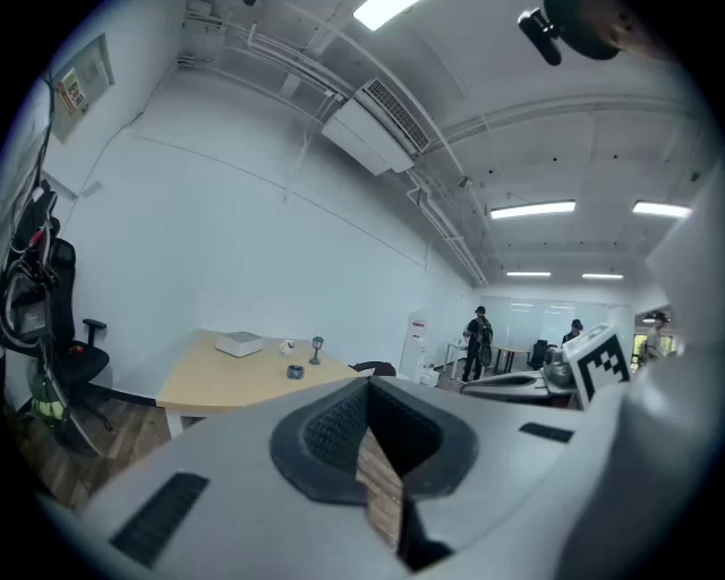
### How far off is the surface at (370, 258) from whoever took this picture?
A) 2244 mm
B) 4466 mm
A

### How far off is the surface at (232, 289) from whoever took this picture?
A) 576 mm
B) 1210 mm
B

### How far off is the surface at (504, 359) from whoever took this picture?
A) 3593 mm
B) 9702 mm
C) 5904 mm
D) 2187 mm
A

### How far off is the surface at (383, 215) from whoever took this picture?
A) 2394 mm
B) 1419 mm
A

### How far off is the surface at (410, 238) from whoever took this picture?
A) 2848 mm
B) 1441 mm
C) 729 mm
A

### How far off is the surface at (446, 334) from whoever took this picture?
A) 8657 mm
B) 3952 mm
B

